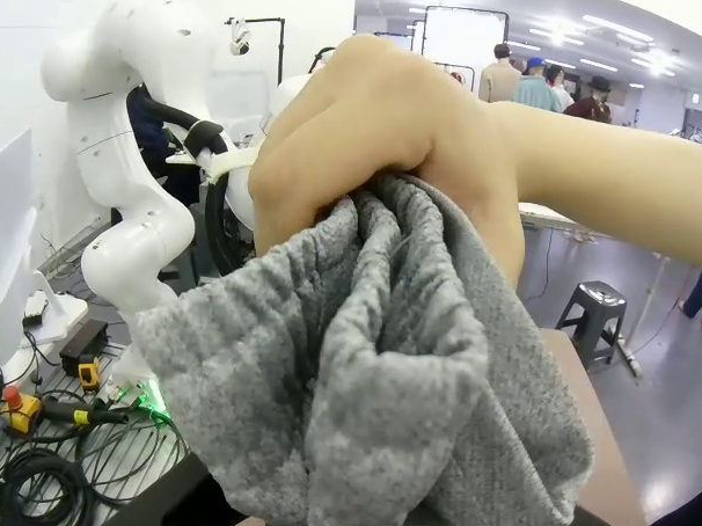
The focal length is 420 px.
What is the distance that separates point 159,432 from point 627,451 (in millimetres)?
1839

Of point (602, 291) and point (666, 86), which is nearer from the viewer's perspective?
point (602, 291)

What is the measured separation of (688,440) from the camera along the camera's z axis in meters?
1.432

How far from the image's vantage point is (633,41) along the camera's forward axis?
4.150m

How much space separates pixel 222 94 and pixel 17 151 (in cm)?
155.5

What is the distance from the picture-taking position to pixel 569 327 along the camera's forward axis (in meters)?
2.268

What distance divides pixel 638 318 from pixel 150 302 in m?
2.388

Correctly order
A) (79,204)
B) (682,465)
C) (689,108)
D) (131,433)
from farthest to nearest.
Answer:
(689,108)
(79,204)
(682,465)
(131,433)

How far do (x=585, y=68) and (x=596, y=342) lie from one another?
5.306 m

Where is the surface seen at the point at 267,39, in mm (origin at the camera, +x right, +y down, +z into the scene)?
(-497, -1312, 2206)

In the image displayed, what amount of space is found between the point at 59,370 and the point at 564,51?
6.657 meters

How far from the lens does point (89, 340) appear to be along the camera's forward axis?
2.775 feet

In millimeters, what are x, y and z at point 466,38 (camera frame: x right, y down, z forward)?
(1181, -2321, 3814)

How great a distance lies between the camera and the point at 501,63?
143.10 inches

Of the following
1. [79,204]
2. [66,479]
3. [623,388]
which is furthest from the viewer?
[79,204]

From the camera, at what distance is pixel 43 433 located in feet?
2.046

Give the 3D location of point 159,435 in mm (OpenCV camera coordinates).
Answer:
(-366, 326, 698)

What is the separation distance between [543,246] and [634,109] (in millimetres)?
3729

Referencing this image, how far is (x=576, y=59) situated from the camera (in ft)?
17.125

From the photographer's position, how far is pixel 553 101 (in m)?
3.291

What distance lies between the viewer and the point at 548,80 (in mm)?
3650

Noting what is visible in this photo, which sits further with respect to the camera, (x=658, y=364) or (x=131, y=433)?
(x=658, y=364)

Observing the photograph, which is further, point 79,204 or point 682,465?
point 79,204
